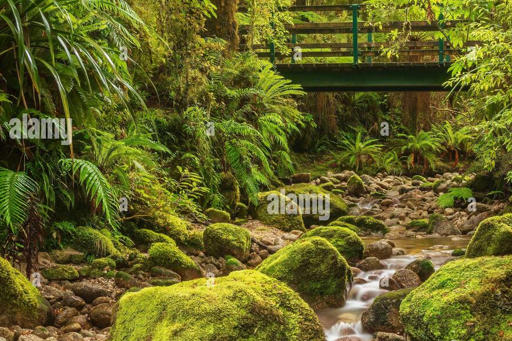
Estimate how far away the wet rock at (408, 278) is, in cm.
670.3
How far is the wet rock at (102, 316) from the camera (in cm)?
472.7
